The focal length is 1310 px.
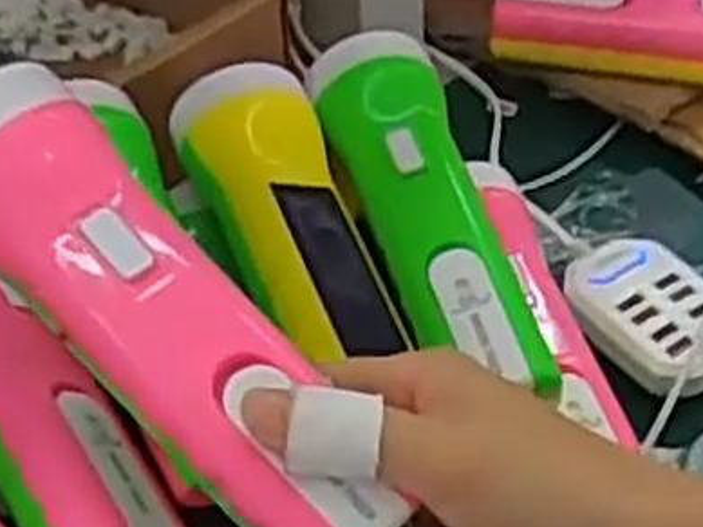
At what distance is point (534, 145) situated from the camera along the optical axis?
0.626 m

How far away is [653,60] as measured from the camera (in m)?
0.602

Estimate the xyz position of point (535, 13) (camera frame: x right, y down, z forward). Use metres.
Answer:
(0.086, -0.116, 0.614)

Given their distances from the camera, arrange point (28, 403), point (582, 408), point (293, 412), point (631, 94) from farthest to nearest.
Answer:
point (631, 94), point (582, 408), point (28, 403), point (293, 412)

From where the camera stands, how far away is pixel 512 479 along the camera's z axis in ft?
1.094

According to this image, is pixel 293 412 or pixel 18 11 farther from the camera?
pixel 18 11

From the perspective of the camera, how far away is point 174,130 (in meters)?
0.491

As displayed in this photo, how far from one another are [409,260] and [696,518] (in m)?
0.155

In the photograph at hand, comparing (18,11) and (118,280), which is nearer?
(118,280)

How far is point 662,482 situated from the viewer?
0.343m

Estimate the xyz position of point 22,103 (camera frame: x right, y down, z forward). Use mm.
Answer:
(-86, -42, 363)

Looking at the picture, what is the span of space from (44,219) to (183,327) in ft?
0.148

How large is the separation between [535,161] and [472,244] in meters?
0.166

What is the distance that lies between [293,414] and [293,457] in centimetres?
1.1

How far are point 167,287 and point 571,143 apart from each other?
30.3 cm

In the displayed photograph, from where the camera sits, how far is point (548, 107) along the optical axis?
2.077ft

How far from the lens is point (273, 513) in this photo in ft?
1.126

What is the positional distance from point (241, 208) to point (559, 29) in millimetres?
220

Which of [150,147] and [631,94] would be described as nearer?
[150,147]

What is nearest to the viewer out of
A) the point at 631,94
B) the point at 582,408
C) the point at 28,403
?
the point at 28,403

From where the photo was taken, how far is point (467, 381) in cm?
36.3

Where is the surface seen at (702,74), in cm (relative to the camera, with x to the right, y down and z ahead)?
(16.3, -8.8, 60.5)

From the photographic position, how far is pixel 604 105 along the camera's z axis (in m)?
0.614
